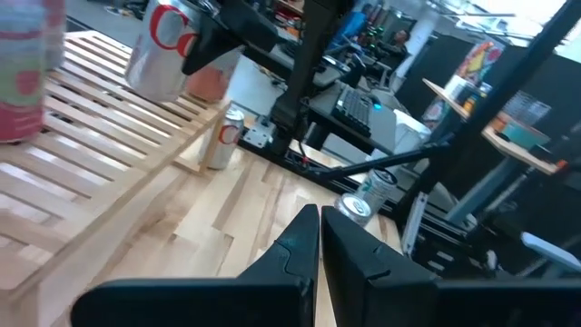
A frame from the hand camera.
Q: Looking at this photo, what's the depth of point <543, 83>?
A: 2.550 metres.
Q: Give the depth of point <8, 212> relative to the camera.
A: 0.196 metres.
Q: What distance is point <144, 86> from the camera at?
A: 0.330 metres.
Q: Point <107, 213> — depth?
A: 0.234 metres.
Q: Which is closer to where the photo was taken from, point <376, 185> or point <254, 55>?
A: Point <376, 185>.
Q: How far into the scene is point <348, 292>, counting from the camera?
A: 0.071 metres.
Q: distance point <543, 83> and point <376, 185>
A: 2.950 metres.
